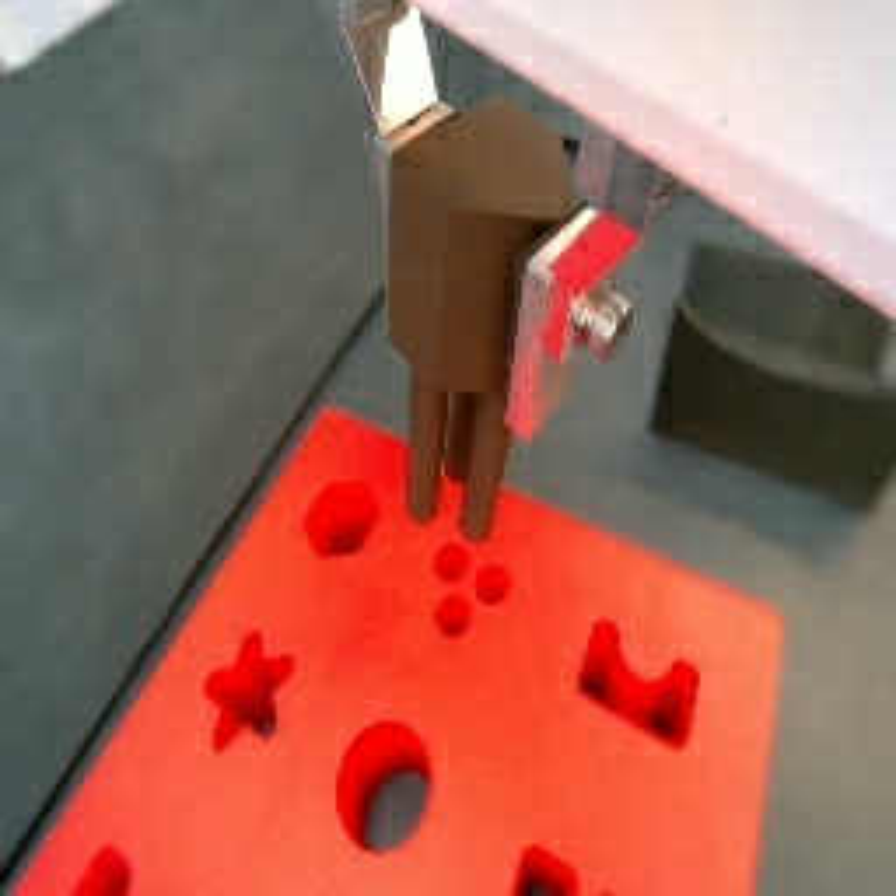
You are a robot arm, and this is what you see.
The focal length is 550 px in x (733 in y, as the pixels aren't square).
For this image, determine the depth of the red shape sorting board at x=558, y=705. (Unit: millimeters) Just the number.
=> 211
